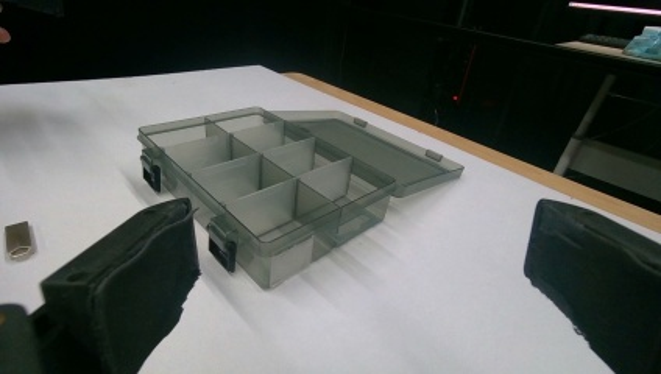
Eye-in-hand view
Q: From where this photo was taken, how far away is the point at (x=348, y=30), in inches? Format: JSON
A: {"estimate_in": 58.4}
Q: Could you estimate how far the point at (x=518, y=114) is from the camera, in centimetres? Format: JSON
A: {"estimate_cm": 169.0}
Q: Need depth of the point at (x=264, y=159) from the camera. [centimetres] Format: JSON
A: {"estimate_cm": 28.2}
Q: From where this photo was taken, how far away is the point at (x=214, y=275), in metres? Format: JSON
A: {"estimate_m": 0.222}
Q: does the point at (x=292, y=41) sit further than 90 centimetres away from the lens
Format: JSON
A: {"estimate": true}
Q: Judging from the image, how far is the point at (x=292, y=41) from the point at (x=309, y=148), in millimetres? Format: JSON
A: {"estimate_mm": 1023}
